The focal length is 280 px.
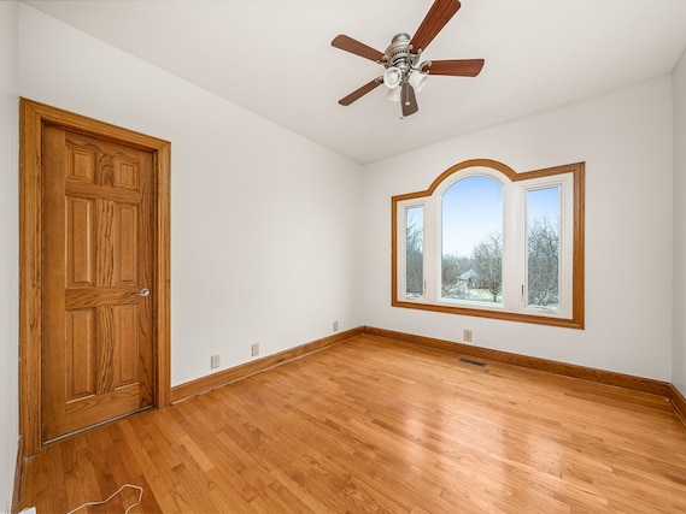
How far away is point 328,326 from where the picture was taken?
3890 millimetres

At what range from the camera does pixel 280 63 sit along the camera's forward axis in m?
2.21

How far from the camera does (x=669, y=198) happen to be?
237 centimetres

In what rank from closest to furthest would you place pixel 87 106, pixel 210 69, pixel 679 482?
pixel 679 482
pixel 87 106
pixel 210 69

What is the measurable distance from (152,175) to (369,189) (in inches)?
117

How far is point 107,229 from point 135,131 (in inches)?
30.6

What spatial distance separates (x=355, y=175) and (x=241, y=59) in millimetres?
2477

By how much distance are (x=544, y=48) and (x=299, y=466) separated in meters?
3.31

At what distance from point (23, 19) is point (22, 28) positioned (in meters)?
0.05

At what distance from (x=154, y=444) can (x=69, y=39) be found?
274 centimetres

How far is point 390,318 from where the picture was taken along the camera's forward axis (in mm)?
4151

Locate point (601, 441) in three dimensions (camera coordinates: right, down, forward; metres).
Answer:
(1.72, 1.23, 1.82)

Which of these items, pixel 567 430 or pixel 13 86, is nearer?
pixel 13 86

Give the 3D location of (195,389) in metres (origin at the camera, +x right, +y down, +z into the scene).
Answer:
(-1.29, 1.16, 2.43)

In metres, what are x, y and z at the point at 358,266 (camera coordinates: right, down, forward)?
(0.26, 0.16, 4.47)

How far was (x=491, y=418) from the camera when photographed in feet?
6.87

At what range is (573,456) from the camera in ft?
5.50

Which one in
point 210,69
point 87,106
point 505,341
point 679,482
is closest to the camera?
point 679,482

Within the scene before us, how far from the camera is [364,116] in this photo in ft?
9.90

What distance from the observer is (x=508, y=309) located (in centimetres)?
316

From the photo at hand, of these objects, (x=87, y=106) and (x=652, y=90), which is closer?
(x=87, y=106)

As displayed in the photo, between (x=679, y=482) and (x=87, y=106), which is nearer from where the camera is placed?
(x=679, y=482)

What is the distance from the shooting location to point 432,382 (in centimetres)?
271
